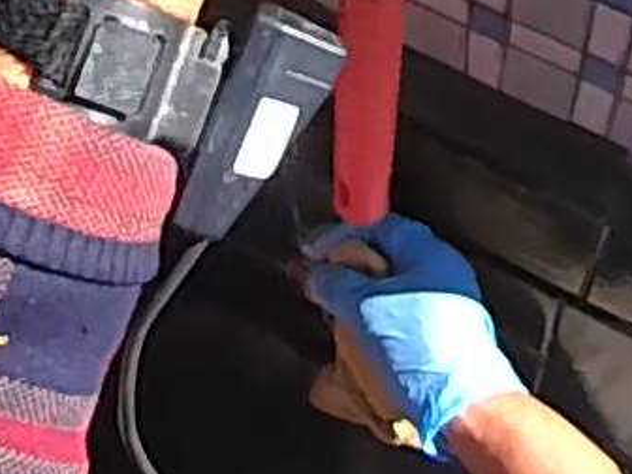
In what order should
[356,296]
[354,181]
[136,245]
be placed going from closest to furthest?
[136,245] < [354,181] < [356,296]

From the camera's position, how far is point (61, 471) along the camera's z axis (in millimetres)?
313

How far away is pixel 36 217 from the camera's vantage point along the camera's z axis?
28.5 centimetres

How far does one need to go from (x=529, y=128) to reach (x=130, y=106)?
0.35 metres

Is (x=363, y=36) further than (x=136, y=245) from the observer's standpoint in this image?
Yes

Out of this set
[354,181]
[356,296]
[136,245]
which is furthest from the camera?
[356,296]

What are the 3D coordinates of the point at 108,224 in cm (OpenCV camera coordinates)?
(-5.5, -0.3, 29.8)

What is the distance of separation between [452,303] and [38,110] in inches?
11.34

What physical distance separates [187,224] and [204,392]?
80.8 cm

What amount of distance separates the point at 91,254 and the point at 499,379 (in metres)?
0.27

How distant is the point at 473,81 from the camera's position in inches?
23.48

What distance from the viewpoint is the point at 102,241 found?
0.982 feet

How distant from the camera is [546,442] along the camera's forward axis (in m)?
0.49

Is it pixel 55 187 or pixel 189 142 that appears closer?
pixel 55 187

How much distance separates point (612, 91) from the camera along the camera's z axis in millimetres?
538

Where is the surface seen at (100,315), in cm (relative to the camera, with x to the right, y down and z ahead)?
(-5.9, 2.2, 31.2)

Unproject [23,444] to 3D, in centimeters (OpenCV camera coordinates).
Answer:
(-7.7, 5.5, 30.0)

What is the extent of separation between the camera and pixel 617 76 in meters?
0.53

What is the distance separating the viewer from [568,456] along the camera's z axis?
48.8 cm

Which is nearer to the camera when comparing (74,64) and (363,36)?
(74,64)

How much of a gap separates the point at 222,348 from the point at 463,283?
0.60 metres

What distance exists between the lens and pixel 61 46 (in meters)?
0.28

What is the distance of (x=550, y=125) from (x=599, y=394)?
61.2 cm
